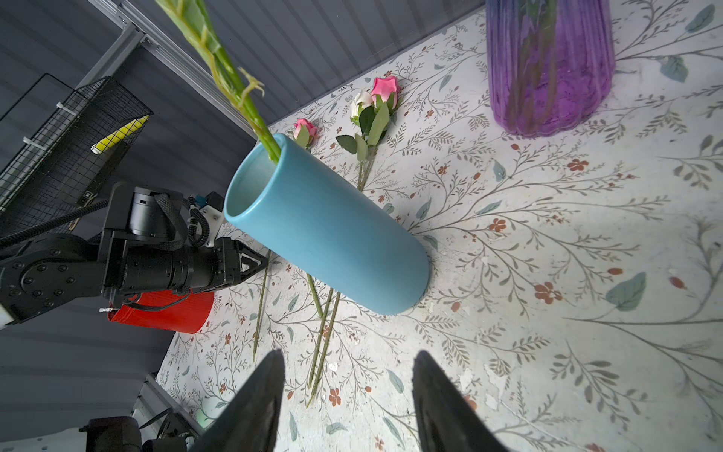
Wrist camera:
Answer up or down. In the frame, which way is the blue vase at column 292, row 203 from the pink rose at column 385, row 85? down
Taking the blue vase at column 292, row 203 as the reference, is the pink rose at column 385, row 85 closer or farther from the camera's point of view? farther
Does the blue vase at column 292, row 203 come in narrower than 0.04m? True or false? false
